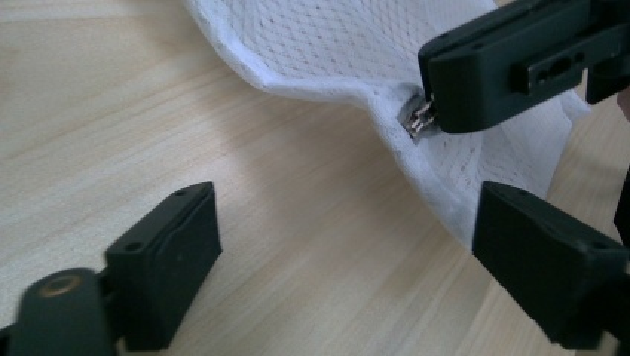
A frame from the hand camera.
Which has more distance from the camera: pixel (483,85) or pixel (193,95)? -> Pixel (193,95) lies farther out.
Now determine: pixel (397,285) or pixel (245,287), which is farther from the camera? -> Pixel (397,285).
Let me know the depth of pixel (207,281). (in mm) -> 113 millimeters from the camera.
How far into the scene is pixel (236,300), counting from the camera, in mm? -> Pixel (236,300) sits about 115 millimeters away.
Kindly provide the distance between pixel (245,287) and pixel (183,163). (in mm) -> approx 52 millimeters
